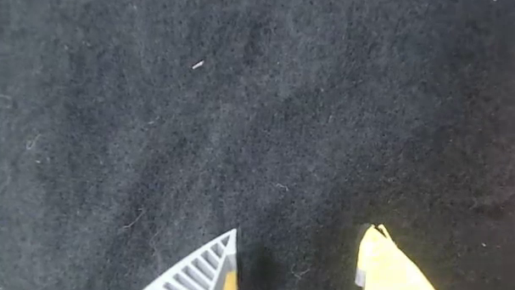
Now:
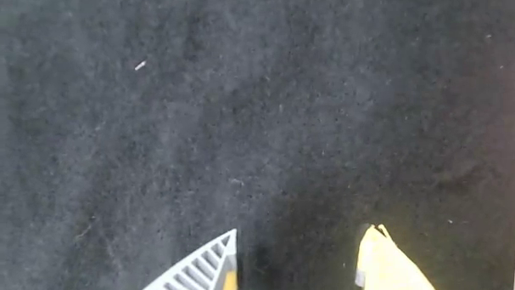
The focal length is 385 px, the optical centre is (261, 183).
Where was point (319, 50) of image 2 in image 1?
[374, 66]
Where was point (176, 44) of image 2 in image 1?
[236, 48]
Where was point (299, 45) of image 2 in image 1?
[356, 60]
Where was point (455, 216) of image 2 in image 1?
[489, 240]
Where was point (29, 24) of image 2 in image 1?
[92, 13]
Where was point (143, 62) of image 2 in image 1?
[201, 62]
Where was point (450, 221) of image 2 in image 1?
[484, 245]
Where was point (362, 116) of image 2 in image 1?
[410, 135]
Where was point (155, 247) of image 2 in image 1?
[196, 243]
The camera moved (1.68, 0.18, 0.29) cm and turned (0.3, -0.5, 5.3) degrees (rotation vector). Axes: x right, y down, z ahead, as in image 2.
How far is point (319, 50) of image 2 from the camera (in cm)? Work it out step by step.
Same point in image 1: (374, 66)
Lens distortion: small
Corrected for the turn = (374, 66) rotated by (-0.3, 0.5, -5.3) degrees = (366, 58)
Parallax in x = 366 - 319 = 47 px
Pixels from centre = 366 - 261 = 105 px
Depth = (focal length * move right - pixels from centre * move ahead) / parallax = (385 * 1.68 - 105 * 0.29) / 47 = (646.8 - 30.45) / 47 = 616.35 / 47 = 13.1 cm
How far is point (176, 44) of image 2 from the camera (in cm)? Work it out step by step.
Same point in image 1: (236, 48)
Lens distortion: small
Corrected for the turn = (236, 48) rotated by (-0.3, 0.5, -5.3) degrees = (227, 53)
Parallax in x = 227 - 176 = 51 px
Pixels from centre = 227 - 261 = -34 px
Depth = (focal length * move right - pixels from centre * move ahead) / parallax = (385 * 1.68 - (-34) * 0.29) / 51 = (646.8 - (-9.86)) / 51 = 656.66 / 51 = 12.9 cm
